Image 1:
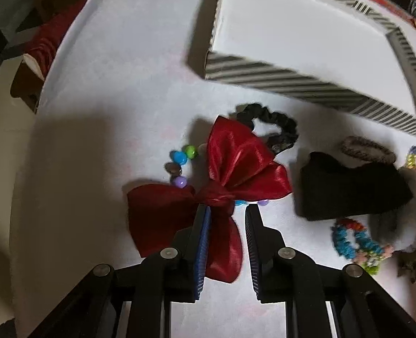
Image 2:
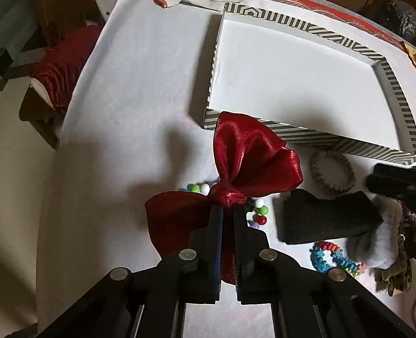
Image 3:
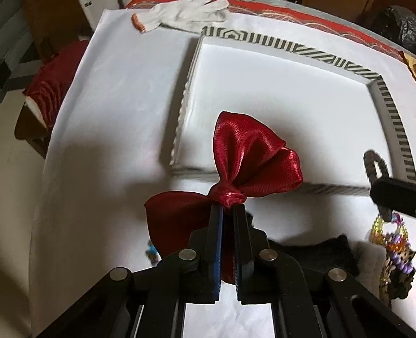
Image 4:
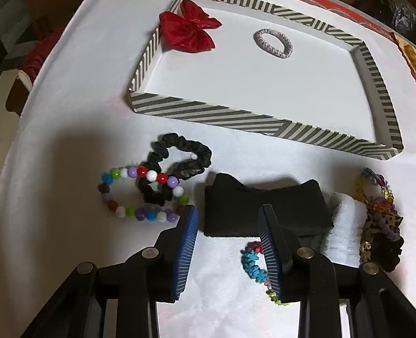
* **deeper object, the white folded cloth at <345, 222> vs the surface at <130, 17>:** the surface at <130, 17>
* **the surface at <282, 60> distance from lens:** 10.5 inches
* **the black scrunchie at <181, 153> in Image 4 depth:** 8.2 inches
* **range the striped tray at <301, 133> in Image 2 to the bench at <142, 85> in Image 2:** 7.6 inches
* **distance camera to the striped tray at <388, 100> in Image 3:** 10.8 inches
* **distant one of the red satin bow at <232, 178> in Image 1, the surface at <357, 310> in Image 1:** the red satin bow at <232, 178> in Image 1
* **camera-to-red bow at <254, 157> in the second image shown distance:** 5.2 inches
